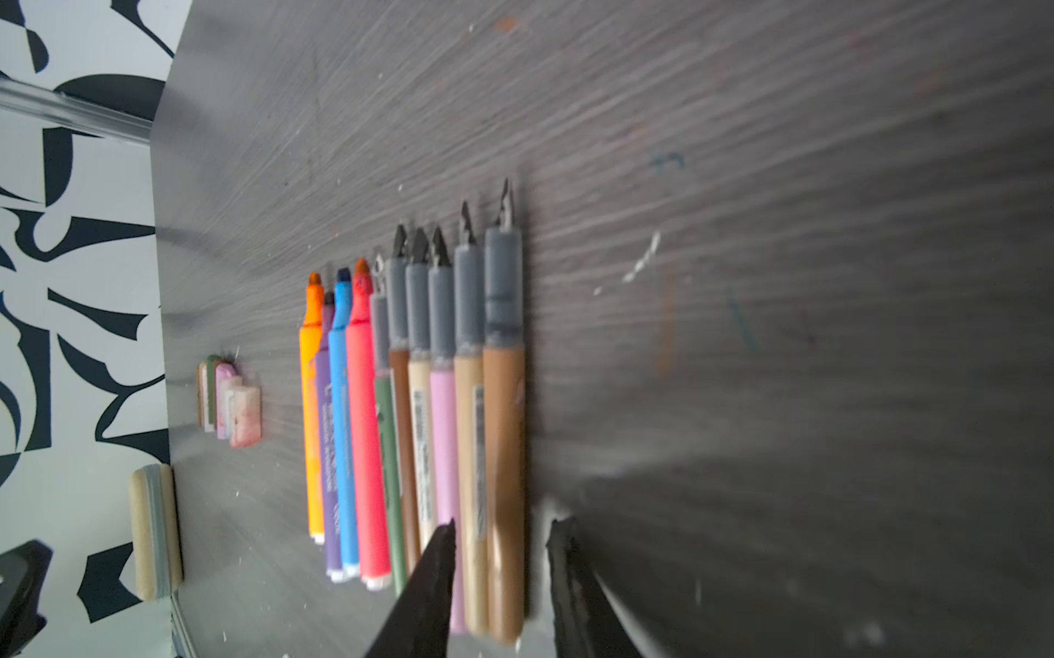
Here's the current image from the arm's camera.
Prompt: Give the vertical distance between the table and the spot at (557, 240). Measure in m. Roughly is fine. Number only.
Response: 0.00

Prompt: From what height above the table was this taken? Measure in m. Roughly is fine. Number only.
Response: 0.08

